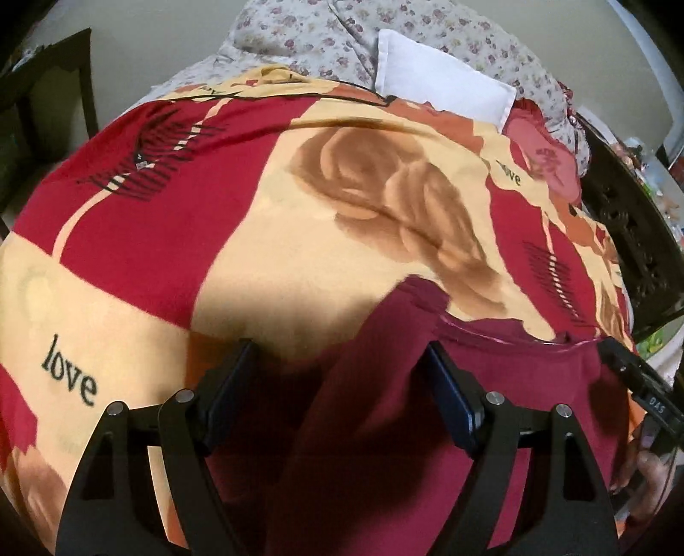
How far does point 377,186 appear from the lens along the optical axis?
19.4 centimetres

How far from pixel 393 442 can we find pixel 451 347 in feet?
0.182

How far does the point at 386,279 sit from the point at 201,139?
0.216 meters

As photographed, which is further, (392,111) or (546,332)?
(392,111)

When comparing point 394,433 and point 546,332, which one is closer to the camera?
point 394,433

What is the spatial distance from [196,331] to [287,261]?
0.200ft

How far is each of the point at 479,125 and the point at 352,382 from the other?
457 mm

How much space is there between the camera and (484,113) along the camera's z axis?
1.644 ft

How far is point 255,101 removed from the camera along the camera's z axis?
243 mm

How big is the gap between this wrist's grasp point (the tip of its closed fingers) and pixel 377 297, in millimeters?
35

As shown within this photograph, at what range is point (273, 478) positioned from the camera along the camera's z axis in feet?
0.290

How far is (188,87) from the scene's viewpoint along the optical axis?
11.80 inches

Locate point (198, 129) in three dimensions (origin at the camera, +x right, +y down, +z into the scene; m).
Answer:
(-0.150, -0.160, 0.219)

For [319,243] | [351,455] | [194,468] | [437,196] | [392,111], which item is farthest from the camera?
[392,111]

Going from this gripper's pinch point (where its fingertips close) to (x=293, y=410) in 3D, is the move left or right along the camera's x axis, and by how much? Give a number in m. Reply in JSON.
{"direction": "left", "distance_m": 0.020}

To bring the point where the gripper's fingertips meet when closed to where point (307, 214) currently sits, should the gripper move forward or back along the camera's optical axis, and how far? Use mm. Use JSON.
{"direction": "forward", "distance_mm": 34}

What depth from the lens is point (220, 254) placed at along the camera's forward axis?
0.437 feet

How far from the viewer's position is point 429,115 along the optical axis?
311mm

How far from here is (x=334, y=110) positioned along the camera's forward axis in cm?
21.5

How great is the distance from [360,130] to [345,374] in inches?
7.99

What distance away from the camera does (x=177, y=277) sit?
120mm

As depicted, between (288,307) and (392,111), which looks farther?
(392,111)

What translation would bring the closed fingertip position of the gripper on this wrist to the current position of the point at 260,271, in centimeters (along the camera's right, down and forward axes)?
(-4.0, -3.9, 0.2)

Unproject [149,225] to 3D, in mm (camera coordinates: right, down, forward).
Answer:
(-120, -35, 134)

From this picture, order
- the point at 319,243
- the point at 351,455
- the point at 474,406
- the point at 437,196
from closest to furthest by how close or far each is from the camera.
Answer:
the point at 474,406, the point at 351,455, the point at 319,243, the point at 437,196

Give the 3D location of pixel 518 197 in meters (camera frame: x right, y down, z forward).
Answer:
(0.265, -0.121, 0.308)
